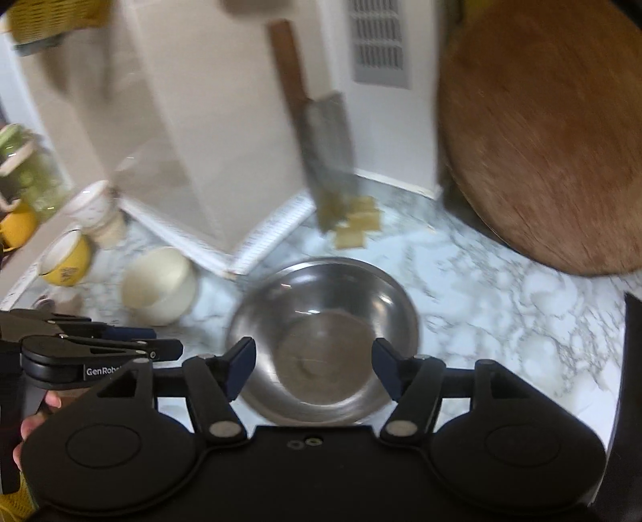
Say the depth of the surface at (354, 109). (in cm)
36.4 centimetres.
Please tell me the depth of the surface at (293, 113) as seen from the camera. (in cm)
30.2 centimetres.
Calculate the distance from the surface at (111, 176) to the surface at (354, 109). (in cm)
51.3 centimetres.
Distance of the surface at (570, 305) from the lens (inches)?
11.2 inches.
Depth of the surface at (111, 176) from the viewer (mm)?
509 millimetres.
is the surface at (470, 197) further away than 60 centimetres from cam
No.
